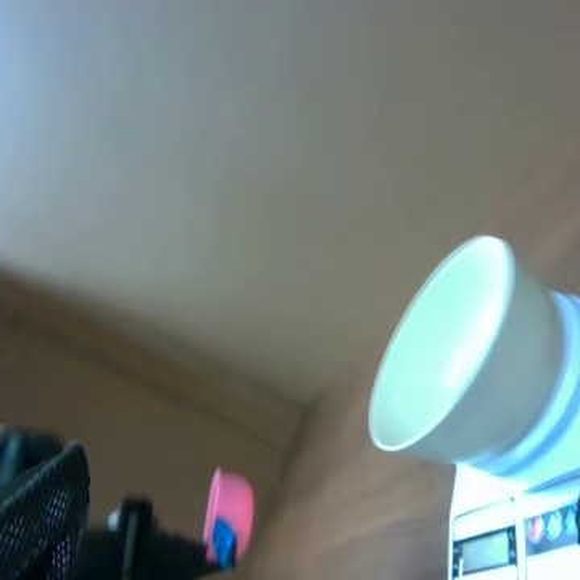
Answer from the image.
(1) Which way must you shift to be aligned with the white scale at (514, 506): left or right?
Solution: Right, I think.
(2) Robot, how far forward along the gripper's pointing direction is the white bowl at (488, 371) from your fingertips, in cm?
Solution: Something like 17.6 centimetres.
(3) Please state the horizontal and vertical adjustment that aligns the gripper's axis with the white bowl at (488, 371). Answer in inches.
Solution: Move the gripper 3.2 inches to the right and 3.6 inches down.
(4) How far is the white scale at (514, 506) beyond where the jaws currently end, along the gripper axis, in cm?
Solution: I'd say 17.2 centimetres.
